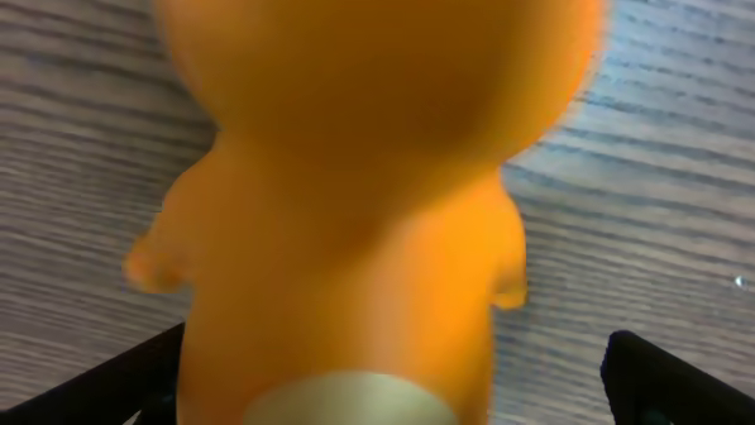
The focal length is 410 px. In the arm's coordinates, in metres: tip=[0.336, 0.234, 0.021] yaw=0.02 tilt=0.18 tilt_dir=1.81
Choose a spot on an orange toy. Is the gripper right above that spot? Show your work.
Orange toy: pixel (462, 63)
Spot straight below the gripper: (406, 284)
Offset right in the image ≈ 0.013 m
Offset up in the image ≈ 0.063 m
Image right, in the arm's axes = (cos(yaw), sin(yaw)) = (cos(0.02), sin(0.02)) = (1.000, 0.020)
Image up, in the arm's axes = (-sin(yaw), cos(yaw)) = (-0.020, 1.000)
Move = offset right * image right + offset up * image up = 0.013 * (1.000, 0.020) + 0.063 * (-0.020, 1.000) = (0.012, 0.063) m
Target = tip + move = (0.336, 0.234) + (0.012, 0.063) = (0.348, 0.297) m
Distance to move = sqrt(0.012^2 + 0.063^2) = 0.064 m
Lined up (within 0.02 m)? 0.064 >= 0.02, so no
